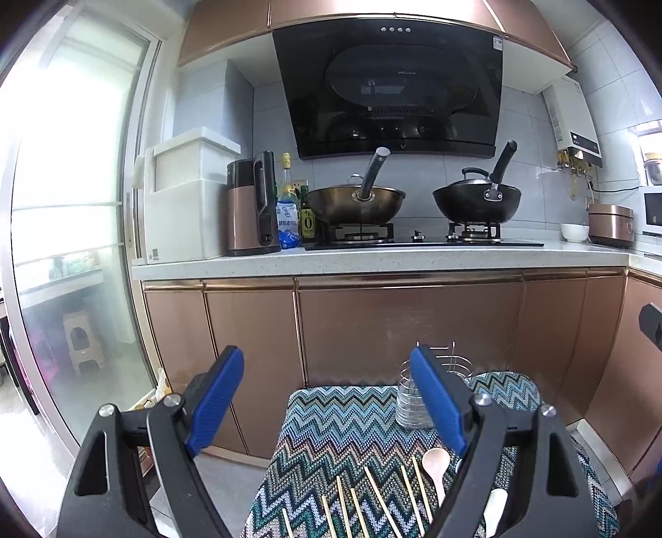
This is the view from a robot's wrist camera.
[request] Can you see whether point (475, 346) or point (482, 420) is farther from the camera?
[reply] Point (475, 346).
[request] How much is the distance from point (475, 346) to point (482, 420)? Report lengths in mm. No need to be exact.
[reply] Roughly 600 mm.
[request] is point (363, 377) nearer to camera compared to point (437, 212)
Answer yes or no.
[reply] Yes.
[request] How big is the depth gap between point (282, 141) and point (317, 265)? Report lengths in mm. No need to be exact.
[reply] Roughly 505 mm.
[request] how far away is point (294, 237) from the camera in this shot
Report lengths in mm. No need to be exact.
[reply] Roughly 833 mm.
